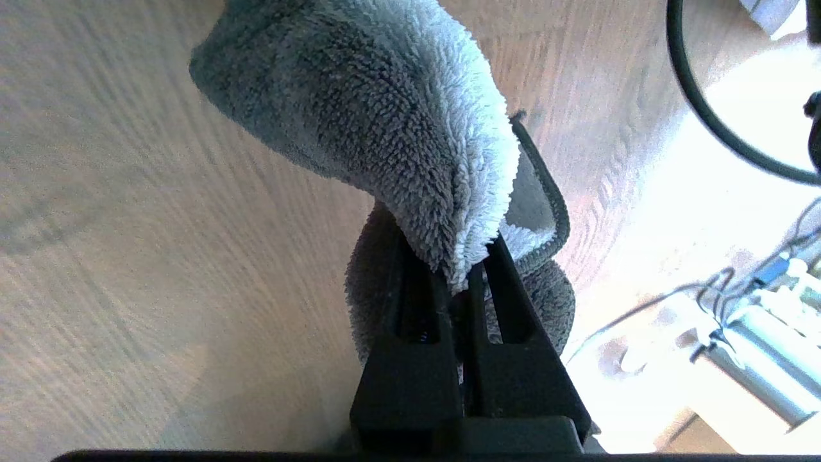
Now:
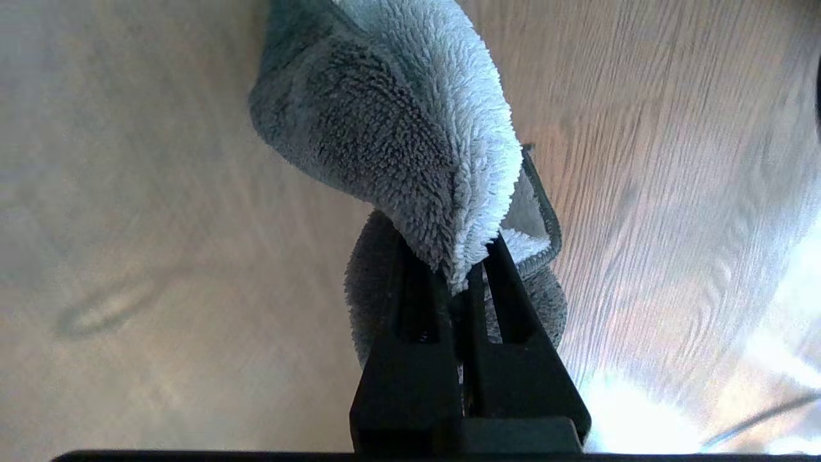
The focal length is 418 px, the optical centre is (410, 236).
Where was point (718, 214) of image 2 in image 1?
[604, 138]
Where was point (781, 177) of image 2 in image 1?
[652, 108]
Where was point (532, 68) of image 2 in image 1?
out of view
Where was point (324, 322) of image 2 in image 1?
[270, 225]
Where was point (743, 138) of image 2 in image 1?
[626, 71]
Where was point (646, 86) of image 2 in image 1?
[553, 16]
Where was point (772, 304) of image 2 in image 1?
[640, 219]
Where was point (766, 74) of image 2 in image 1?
[645, 15]
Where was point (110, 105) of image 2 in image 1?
out of view
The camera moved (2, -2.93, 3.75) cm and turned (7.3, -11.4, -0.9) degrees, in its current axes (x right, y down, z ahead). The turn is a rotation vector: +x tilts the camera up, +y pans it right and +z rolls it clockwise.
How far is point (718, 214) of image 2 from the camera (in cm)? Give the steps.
In image 1: (604, 138)
Lens distortion: small
Without the rotation = (604, 138) rotated by (-7.3, 11.4, 0.9) degrees = (712, 188)
Shift in y = 188 - 214 = -26 px
Pixels from centre = 188 - 236 = -48 px
Depth = (focal length * move down - pixels from centre * move ahead) / shift = (418 * (-2.93) - (-48) * 3.75) / (-26) = (-1224.74 - (-180)) / (-26) = -1044.74 / (-26) = 40.2 cm
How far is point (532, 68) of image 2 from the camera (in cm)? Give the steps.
In image 1: out of view, so can't triangulate
Depth ≈ 25.9 cm
